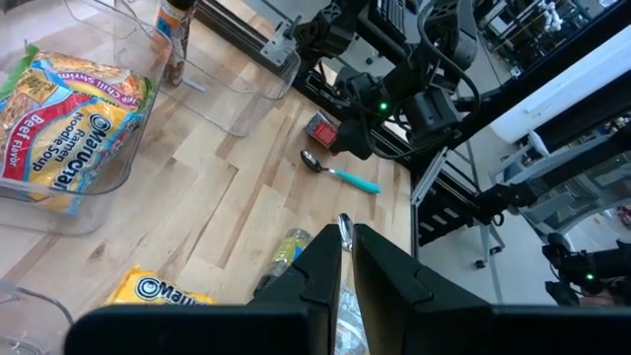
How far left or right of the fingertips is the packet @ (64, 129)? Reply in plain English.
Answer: For the packet @ (64, 129): 26.0 centimetres left.
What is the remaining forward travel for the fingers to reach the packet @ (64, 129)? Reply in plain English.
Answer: It's 21.1 centimetres.
